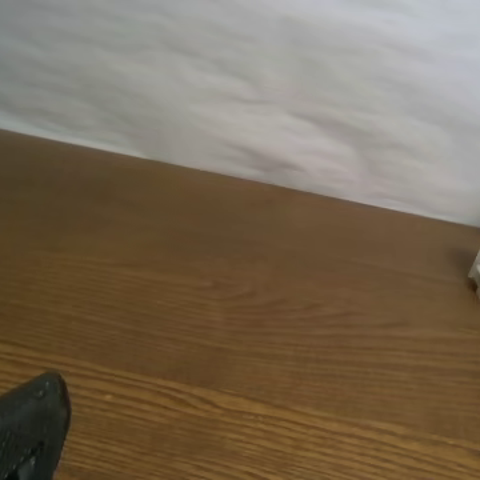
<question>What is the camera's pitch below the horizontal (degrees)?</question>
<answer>about 31 deg</answer>
